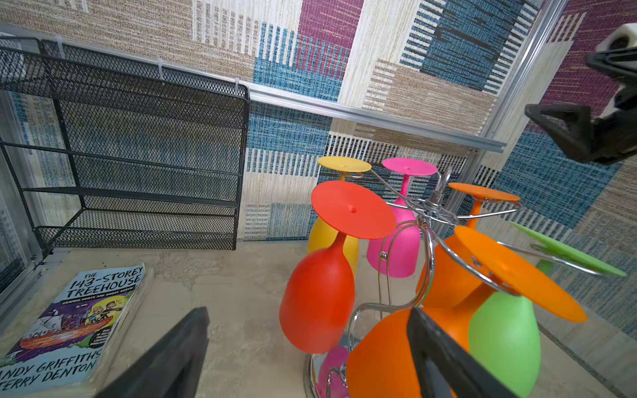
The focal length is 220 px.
[request] Figure out the distance from the fingertips to the book near x=58, y=361.
[reply] 41.7 cm, roughly.
